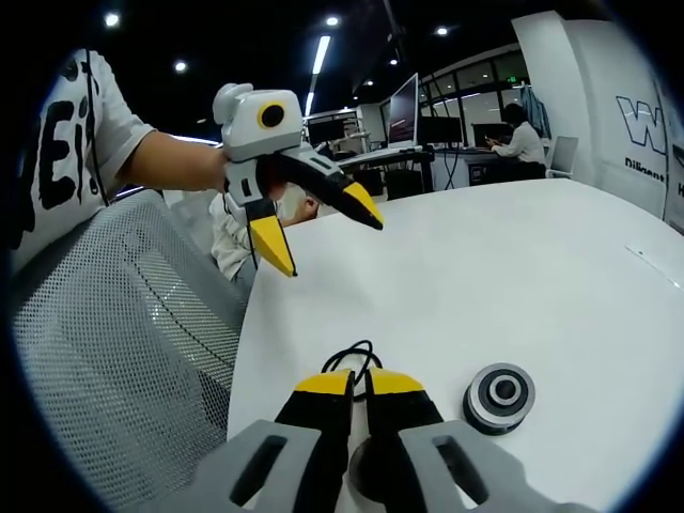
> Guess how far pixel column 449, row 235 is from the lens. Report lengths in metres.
0.307m
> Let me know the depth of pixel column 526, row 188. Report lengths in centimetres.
48.3cm
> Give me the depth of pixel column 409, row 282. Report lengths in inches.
8.9in
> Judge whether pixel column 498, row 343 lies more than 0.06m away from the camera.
yep
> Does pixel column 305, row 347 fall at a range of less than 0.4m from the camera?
yep
